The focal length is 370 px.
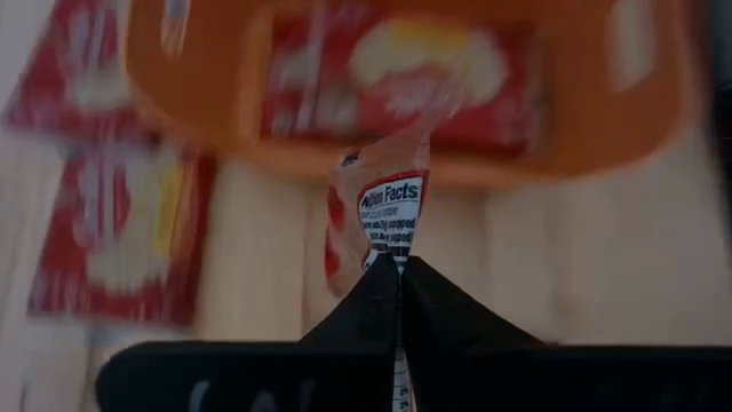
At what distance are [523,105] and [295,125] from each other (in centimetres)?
17.2

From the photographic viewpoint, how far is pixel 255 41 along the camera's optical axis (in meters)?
0.299

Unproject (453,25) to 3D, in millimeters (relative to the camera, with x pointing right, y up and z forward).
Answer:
(67, 144, 289)

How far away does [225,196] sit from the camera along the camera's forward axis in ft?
0.930

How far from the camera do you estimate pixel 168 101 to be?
0.623 feet

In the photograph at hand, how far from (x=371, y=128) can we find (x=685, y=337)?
0.292 m

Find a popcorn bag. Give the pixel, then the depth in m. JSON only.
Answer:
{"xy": [378, 212], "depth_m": 0.117}

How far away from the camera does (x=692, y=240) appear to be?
30.0 centimetres

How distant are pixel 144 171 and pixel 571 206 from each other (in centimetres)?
33.4

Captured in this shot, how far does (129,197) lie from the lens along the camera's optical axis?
0.887ft

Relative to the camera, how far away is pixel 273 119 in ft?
0.943

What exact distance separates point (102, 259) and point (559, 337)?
341 millimetres

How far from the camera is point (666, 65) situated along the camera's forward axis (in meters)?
0.194

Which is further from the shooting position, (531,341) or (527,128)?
(527,128)

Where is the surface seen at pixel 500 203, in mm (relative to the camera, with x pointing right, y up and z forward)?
(105, 5, 295)

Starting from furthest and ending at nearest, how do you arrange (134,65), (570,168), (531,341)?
(570,168) > (134,65) > (531,341)

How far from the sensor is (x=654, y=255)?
0.295m

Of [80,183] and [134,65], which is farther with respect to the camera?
[80,183]
